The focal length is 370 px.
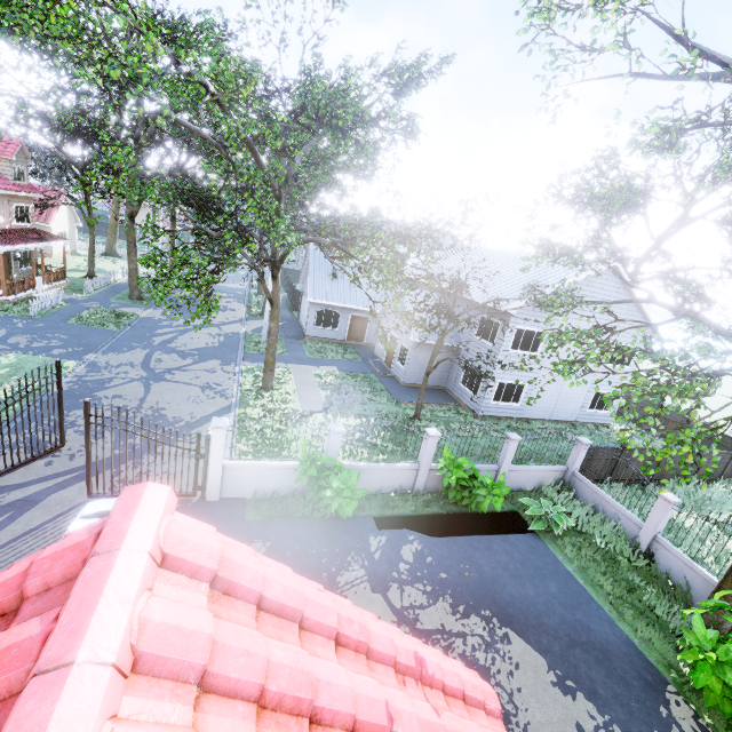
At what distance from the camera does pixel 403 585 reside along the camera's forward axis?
9273mm

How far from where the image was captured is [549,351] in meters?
19.8

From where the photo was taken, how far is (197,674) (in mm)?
1783

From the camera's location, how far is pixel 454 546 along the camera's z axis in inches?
431

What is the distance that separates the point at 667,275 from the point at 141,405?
131 feet

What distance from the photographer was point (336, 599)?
126 inches

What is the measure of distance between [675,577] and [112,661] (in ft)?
48.6

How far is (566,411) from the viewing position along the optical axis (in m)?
21.7

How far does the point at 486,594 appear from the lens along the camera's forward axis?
954cm

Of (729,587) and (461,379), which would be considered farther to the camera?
(461,379)

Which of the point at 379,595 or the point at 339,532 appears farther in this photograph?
the point at 339,532

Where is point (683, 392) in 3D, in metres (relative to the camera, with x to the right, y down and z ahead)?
(5.85, 0.50, 6.75)

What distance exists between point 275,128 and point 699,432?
414 inches

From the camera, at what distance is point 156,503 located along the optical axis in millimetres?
2334

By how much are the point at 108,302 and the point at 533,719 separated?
3188cm

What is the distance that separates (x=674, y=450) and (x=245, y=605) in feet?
23.7

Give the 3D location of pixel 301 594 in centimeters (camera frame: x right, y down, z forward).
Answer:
(-48, 171, 274)

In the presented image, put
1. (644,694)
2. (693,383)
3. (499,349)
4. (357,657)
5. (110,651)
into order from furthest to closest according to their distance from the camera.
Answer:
(499,349)
(644,694)
(693,383)
(357,657)
(110,651)

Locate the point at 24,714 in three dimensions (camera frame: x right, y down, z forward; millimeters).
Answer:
(-1220, 1244, 1308)

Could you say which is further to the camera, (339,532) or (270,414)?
(270,414)

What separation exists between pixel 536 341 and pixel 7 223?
33.6 m

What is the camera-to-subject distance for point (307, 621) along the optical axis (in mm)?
2670

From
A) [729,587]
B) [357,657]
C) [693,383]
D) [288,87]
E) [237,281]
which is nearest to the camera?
[357,657]
